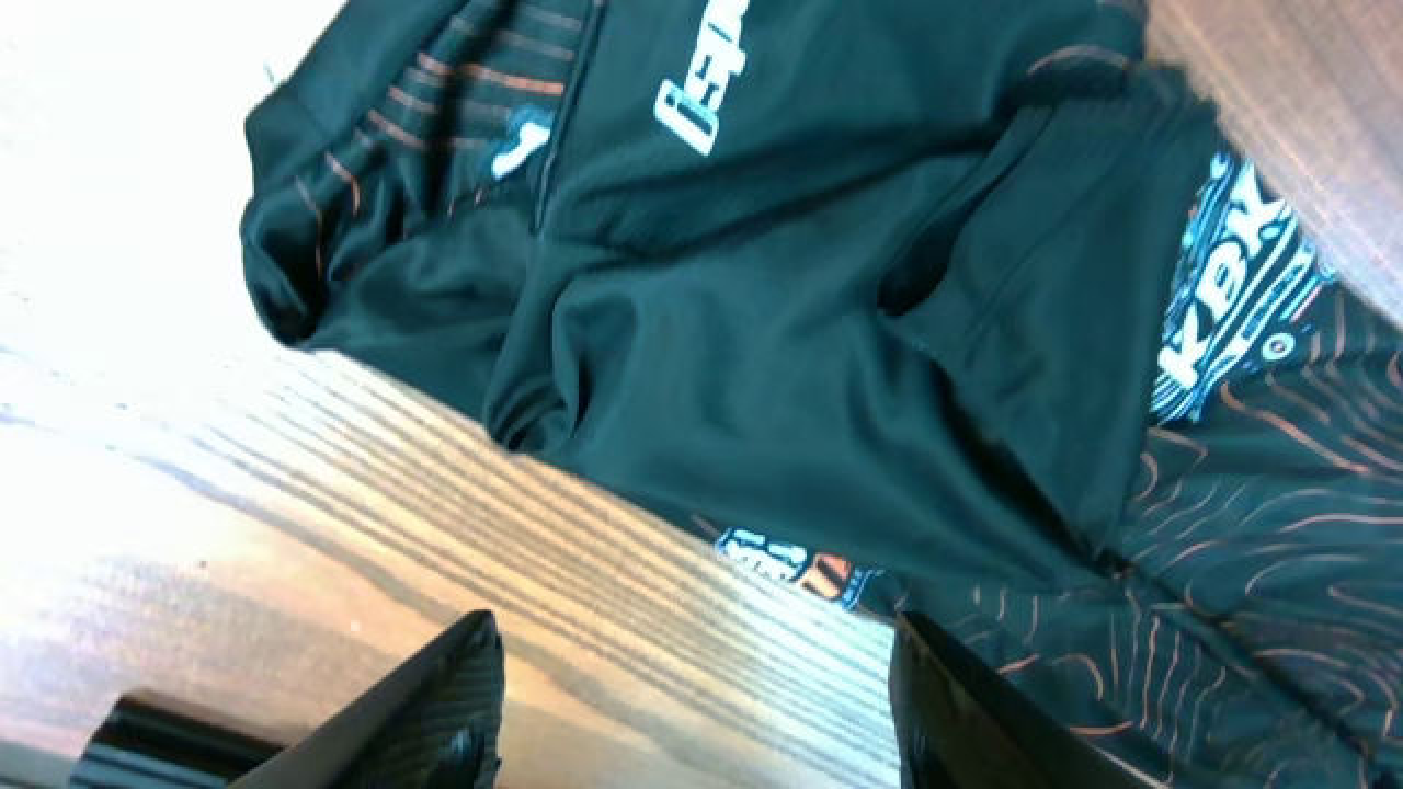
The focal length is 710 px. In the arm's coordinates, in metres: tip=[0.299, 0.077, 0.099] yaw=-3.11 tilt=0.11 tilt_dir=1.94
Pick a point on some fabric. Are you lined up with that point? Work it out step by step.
Fabric: at (869, 253)
Where the gripper would land: (686, 308)
Error right in the picture ≈ 0.046 m
Error up in the picture ≈ 0.016 m
Picture right, in the arm's axes = (cos(yaw), sin(yaw)) = (cos(-3.11), sin(-3.11)) = (-1.000, -0.032)
Picture up, in the arm's axes = (-sin(yaw), cos(yaw)) = (0.032, -1.000)
Move = error right × picture right + error up × picture up = 0.046 × (-1.000, -0.032) + 0.016 × (0.032, -1.000) = (-0.045, -0.017) m
Target = tip + move = (0.299, 0.077) + (-0.045, -0.017) = (0.254, 0.060) m
Distance to move = √((-0.045)² + (-0.017)²) = 0.048 m
Lined up (within 0.02 m)? 0.048 ≥ 0.02, so no
